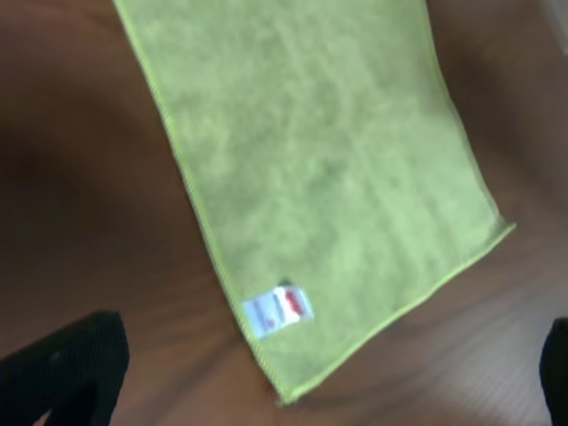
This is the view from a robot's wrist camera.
Compute the depth of the tag seen at x=279, y=307 in camera coordinates.
Answer:
~26.3 cm
Find the true width of the tag seen at x=279, y=307.
Answer:
~2.1 cm
